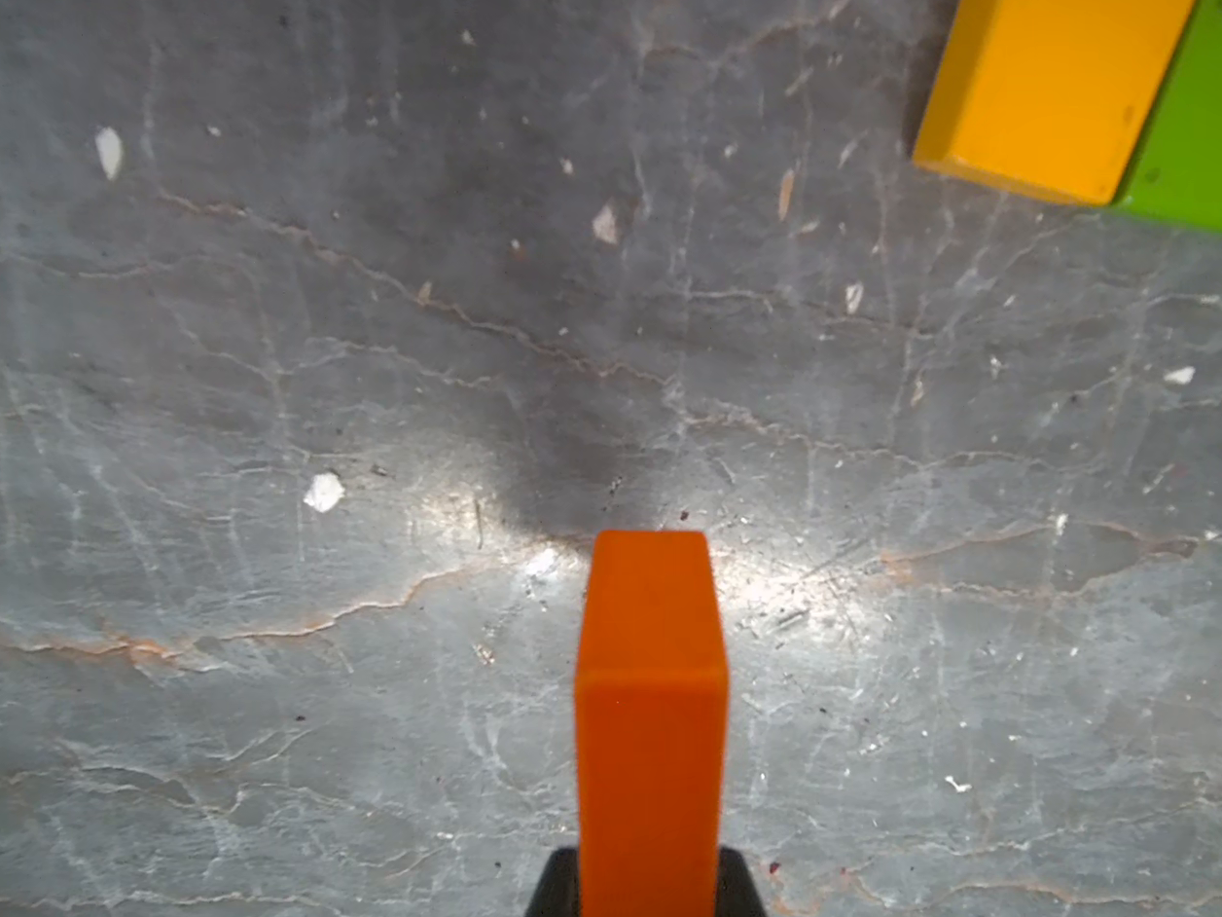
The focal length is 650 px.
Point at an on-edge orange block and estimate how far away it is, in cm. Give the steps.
Position in the image: (1071, 22)
Endpoints: (954, 23), (1158, 88)
Size in pixels = √((1158 − 954)² + (88 − 23)²) = 214 px
Real size ≈ 3.1 cm
Depth = focal length × real size ÷ size in pixels = 650 × 3.1 ÷ 214 = 9.4 cm
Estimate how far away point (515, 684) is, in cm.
14.7
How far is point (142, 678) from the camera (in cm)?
14.0
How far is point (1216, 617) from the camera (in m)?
0.15
